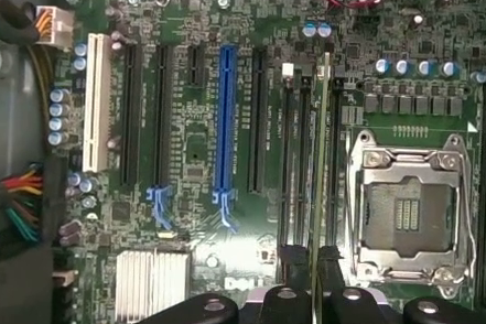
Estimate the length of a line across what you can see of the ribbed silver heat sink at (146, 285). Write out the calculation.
Actual size: about 4.6 cm
Endpoints: (116, 285), (190, 285)
Size in the image = 190 - 116 = 74 px
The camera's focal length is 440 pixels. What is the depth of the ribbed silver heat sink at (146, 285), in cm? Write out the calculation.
Distance from the camera = focal length * actual size / size in the image = 440 * 4.6 / 74 = 27.4 cm
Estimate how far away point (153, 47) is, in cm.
28.0
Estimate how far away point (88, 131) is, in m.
0.27
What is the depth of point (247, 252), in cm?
27.5
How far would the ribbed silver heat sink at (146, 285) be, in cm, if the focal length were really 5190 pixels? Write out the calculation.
Distance from the camera = focal length * actual size / size in the image = 5190 * 4.6 / 74 = 322.6 cm
